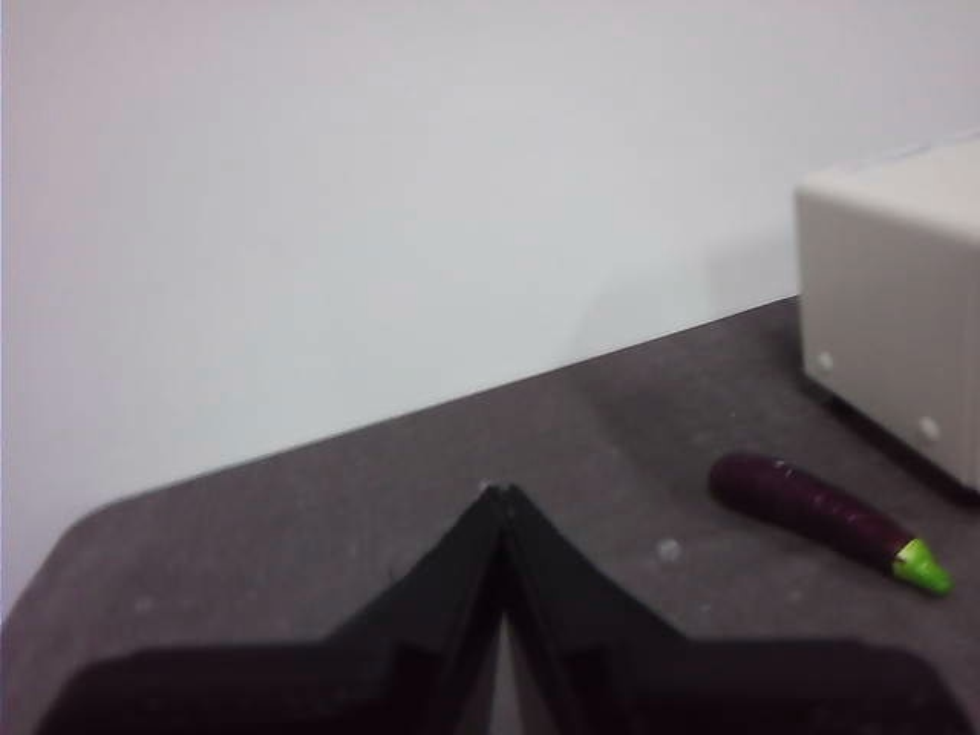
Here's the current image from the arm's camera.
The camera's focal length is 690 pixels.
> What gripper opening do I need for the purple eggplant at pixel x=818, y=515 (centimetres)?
3.8 cm
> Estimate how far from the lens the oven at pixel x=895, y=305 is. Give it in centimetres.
46.2 cm
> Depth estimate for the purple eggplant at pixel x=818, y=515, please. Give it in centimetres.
45.3 cm
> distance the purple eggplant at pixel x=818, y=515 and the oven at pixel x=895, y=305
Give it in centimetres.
14.8 cm
